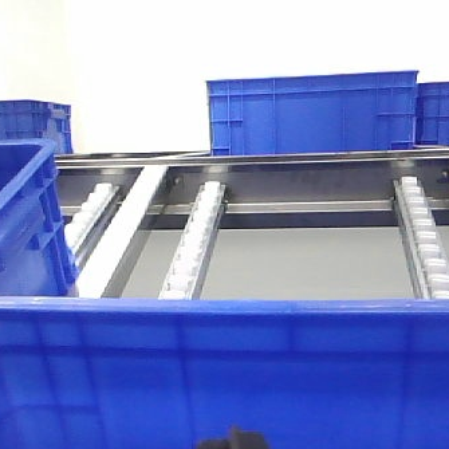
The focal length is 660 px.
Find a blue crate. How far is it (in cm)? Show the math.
Pixel: (347, 113)
Edge pixels: (211, 119), (414, 109)
Span in the image = sqrt((414 - 211)^2 + (119 - 109)^2) = 203 px
Physical span ≈ 41.3 cm
Depth = focal length * physical span / span in the image = 660 * 41.3 / 203 = 134.3 cm
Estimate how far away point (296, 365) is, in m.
0.41
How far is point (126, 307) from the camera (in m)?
0.41
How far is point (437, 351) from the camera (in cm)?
39.4
